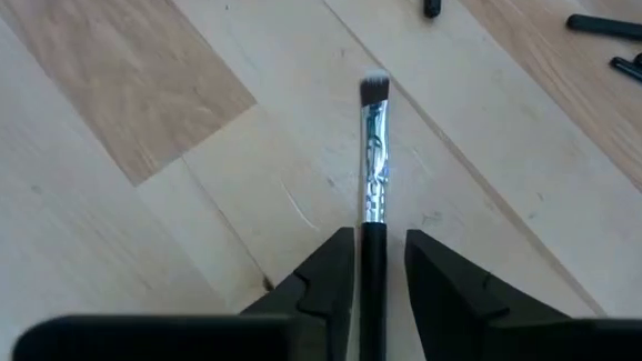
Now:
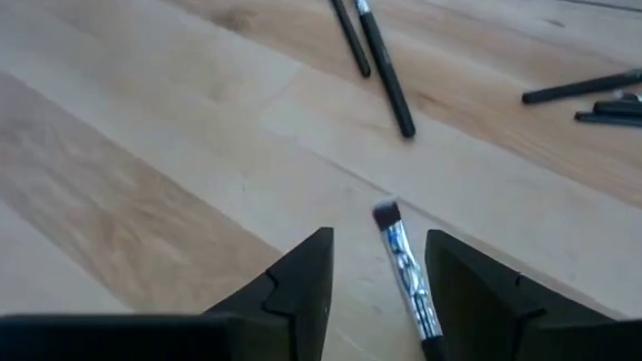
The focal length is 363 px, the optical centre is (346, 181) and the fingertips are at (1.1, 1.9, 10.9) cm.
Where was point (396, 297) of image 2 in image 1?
[354, 176]
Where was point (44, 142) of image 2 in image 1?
out of view
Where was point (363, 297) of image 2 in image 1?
[322, 167]
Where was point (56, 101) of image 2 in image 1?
out of view
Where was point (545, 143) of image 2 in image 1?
[568, 78]
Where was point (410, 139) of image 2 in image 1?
[430, 20]
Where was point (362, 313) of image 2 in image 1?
[316, 182]
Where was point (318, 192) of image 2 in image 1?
[309, 42]
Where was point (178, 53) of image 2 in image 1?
out of view
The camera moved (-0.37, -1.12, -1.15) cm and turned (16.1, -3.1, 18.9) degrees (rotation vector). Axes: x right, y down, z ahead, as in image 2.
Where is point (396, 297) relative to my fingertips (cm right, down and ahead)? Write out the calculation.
Match in image 1: (354, 176)
Lens distortion: small
Without the rotation = (354, 176) rotated by (-16.1, 3.1, -18.9) degrees = (389, 273)
Disparity in y = 273 − 297 = -24 px
Pixels from centre = 273 − 181 = 92 px
Depth = (focal length × move down − pixels from centre × move ahead) ÷ disparity = (363 × (-1.12) − 92 × (-1.15)) ÷ (-24) = (-406.56 − (-105.8)) ÷ (-24) = -300.76 ÷ (-24) = 12.5 cm
Right of the camera = (x − centre x) × depth ÷ focal length = (396 − 346) × 12.5 ÷ 363 = 1.7 cm
Down from the camera = (y − centre y) × depth ÷ focal length = (297 − 181) × 12.5 ÷ 363 = 4.0 cm
From the fingertips = (right, down, depth) − fingertips = (1.7, 4.0, 12.5) − (1.1, 1.9, 10.9) = (0.6, 2.1, 1.6) cm
Would the fingertips close on that exact spot? no
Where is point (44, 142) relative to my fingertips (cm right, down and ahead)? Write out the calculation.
Match in image 1: out of view, so can't triangulate
Depth by eye ≈ 16.9 cm
Right of the camera = (x − centre x) × depth ÷ focal length = (44 − 346) × 16.9 ÷ 363 = -14.1 cm
Down from the camera = (y − centre y) × depth ÷ focal length = (142 − 181) × 16.9 ÷ 363 = -1.8 cm
From the fingertips = (right, down, depth) − fingertips = (-14.1, -1.8, 16.9) − (1.1, 1.9, 10.9) = (-15.2, -3.7, 6.0) cm
Would the fingertips close on that exact spot? no
